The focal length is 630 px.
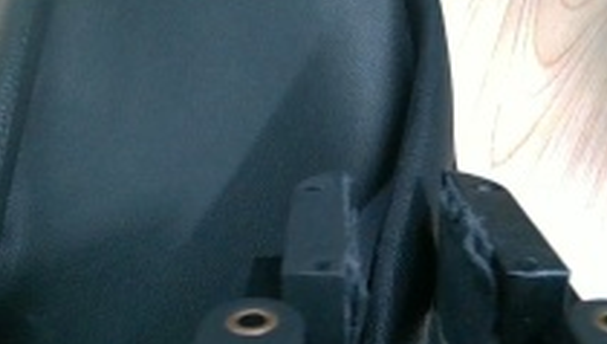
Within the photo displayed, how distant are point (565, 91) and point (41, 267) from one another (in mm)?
172

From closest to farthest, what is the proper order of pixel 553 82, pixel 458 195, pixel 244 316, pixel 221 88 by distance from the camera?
pixel 244 316 → pixel 458 195 → pixel 221 88 → pixel 553 82

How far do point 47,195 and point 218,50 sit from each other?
49mm

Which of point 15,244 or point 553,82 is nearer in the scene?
point 15,244

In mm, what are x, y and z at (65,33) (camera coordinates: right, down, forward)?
(-44, -25, 120)

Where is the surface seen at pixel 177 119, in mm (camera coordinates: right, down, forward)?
(-25, -10, 126)

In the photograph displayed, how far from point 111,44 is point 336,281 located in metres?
0.075

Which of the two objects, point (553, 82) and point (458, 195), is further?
point (553, 82)

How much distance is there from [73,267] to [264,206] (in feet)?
0.131

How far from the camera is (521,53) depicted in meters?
0.205

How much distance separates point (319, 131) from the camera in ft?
0.465

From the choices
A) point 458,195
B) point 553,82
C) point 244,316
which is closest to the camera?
point 244,316

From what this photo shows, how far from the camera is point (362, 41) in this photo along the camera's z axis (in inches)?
6.06

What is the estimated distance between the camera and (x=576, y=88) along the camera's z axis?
0.690 feet

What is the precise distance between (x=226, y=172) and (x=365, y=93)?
4.1cm

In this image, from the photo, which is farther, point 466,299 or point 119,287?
point 119,287

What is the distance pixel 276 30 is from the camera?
5.74 inches

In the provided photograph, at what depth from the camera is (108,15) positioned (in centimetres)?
12.6

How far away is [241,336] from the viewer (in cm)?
6.8

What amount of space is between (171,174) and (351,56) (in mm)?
55

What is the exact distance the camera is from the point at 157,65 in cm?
12.8

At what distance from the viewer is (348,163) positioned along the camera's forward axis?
14.3 cm

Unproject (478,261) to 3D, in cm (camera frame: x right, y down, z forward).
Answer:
(2.2, 1.1, 7.9)
